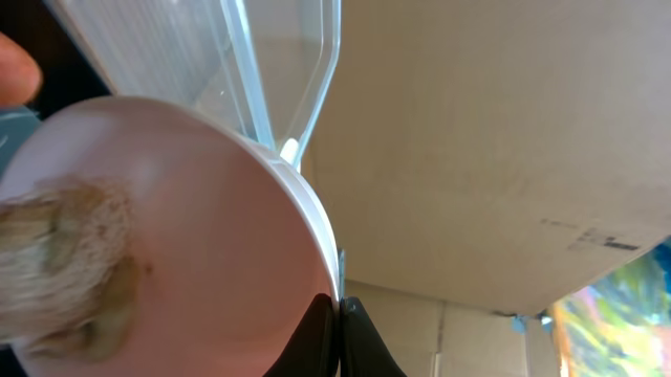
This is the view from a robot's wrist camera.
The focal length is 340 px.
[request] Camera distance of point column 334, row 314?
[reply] I'd say 0.082 metres.
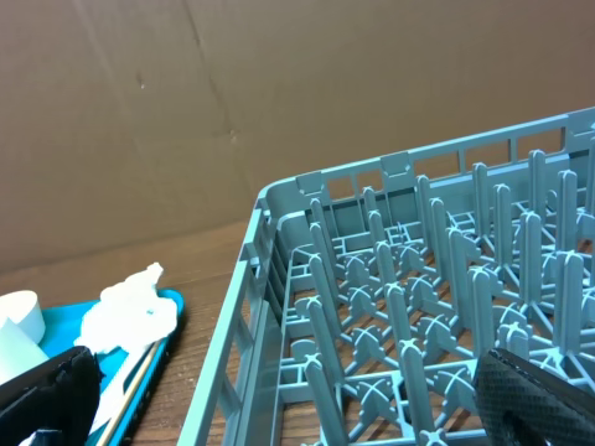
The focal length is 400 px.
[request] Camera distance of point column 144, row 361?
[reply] I'd say 0.382 metres.
